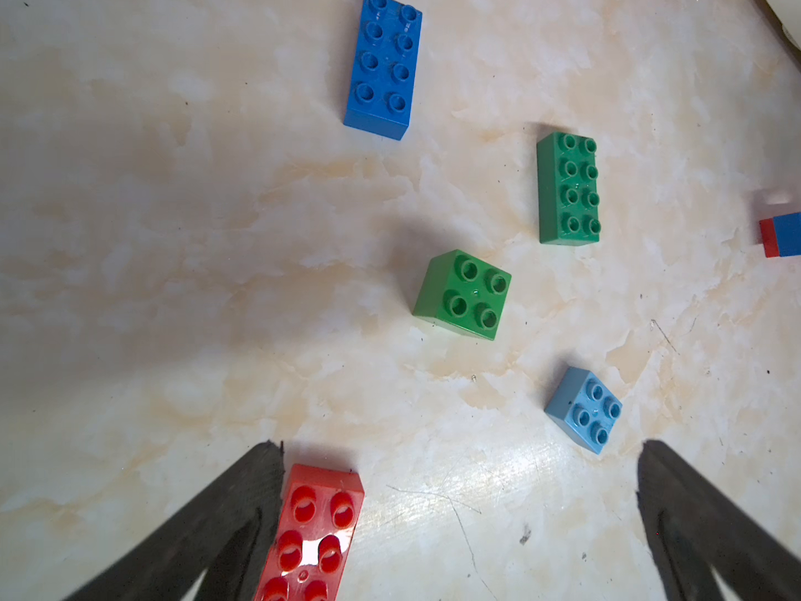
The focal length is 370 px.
The straight-line distance between the gripper tips and the small green brick at (464, 286) is 3in.
The straight-line distance between the gripper tips and the light blue square brick at (582, 408) is 5in.
